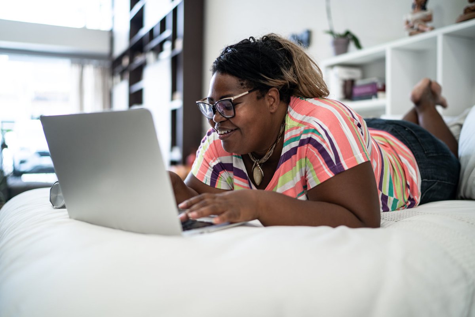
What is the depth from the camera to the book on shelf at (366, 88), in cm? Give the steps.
Opposite edges: (352, 90), (385, 86)
Physical size parallel to the image plane ≈ 20.5 cm
Size in the image = √((385 − 352)² + (90 − 86)²) = 33 px
Focal length ≈ 390 px
Distance = focal length × physical size ÷ size in the image = 390 × 20.5 ÷ 33 = 242.3 cm
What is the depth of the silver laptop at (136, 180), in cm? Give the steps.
Opposite edges: (41, 116), (240, 223)
Physical size parallel to the image plane ≈ 40.0 cm
Size in the image = √((240 − 41)² + (223 − 116)²) = 226 px
Distance = focal length × physical size ÷ size in the image = 390 × 40.0 ÷ 226 = 69.0 cm
